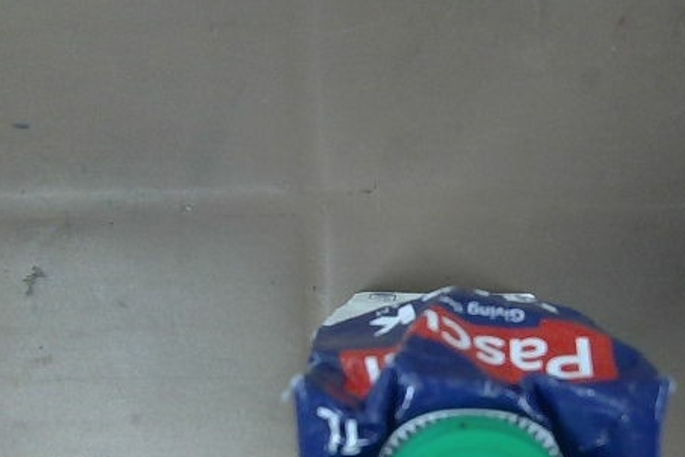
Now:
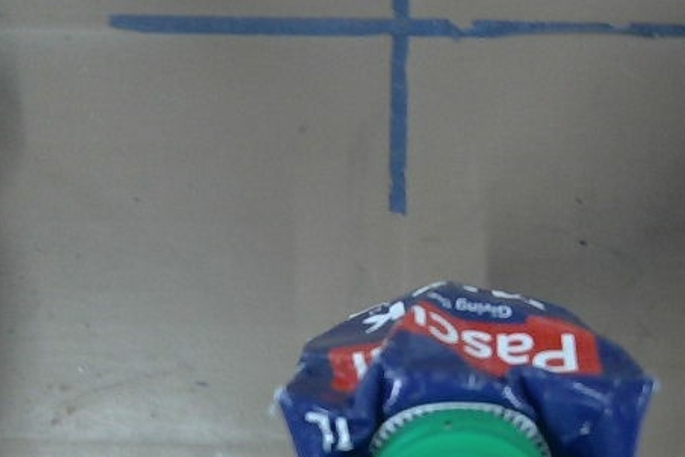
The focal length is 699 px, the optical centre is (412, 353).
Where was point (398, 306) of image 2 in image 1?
moved
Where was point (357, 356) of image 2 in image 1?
moved
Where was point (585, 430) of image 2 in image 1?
moved
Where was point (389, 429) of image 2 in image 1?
moved
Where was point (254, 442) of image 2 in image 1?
[103, 212]
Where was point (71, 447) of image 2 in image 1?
out of view
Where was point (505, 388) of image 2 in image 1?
moved
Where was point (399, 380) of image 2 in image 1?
moved
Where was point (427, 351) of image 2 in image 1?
moved
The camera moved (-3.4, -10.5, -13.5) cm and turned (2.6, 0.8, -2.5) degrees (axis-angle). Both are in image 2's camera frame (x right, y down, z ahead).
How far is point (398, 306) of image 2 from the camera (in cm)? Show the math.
In image 1: it moved, so can't triangulate
Depth ≈ 16.3 cm
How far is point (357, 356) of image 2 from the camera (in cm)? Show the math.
In image 1: it moved, so can't triangulate
Depth ≈ 13.1 cm
